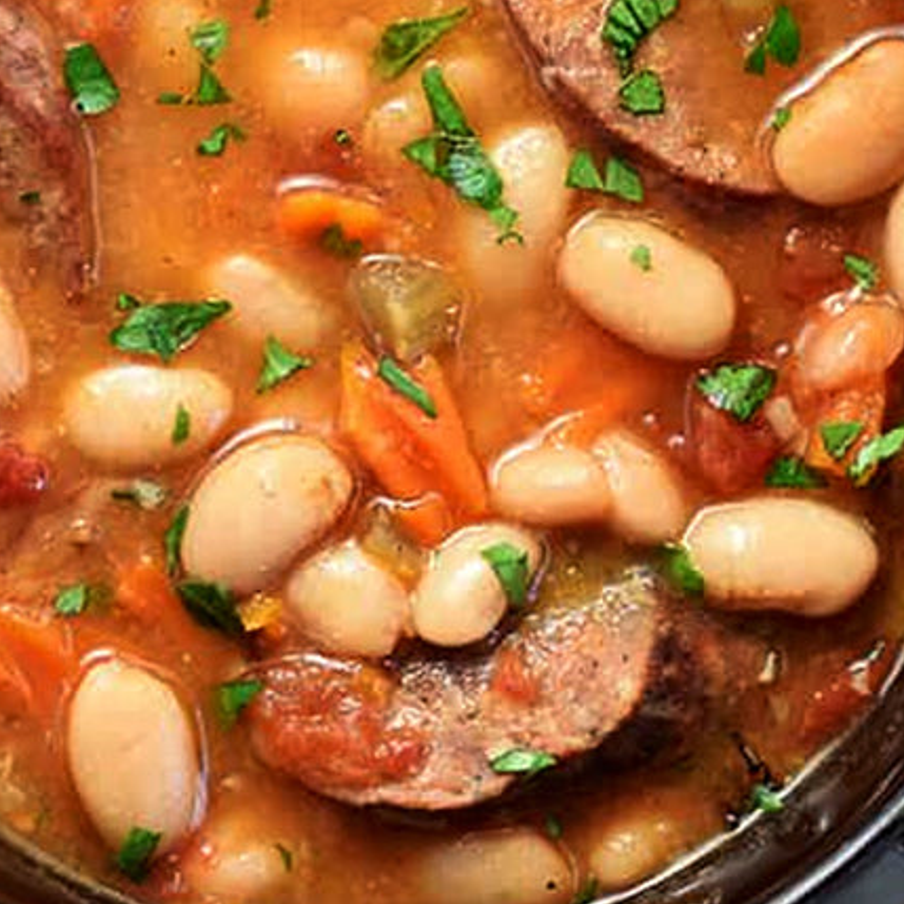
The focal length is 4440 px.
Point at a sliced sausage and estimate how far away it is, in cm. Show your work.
Position in the image: (492, 704)
Endpoints: (258, 755), (749, 647)
Apparent size = √((749 − 258)² + (755 − 647)²) = 503 px
Actual size ≈ 4.0 cm
Depth = focal length × actual size / apparent size = 4440 × 4.0 / 503 = 35.3 cm
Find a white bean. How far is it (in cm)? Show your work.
Position in the image: (131, 755)
Endpoints: (104, 658), (165, 850)
Apparent size = √((165 − 104)² + (850 − 658)²) = 201 px
Actual size ≈ 1.6 cm
Depth = focal length × actual size / apparent size = 4440 × 1.6 / 201 = 35.3 cm
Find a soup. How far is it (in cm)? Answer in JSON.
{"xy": [369, 315], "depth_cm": 35.5}
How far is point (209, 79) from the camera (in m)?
0.354
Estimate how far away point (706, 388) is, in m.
0.360
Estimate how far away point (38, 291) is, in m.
0.354
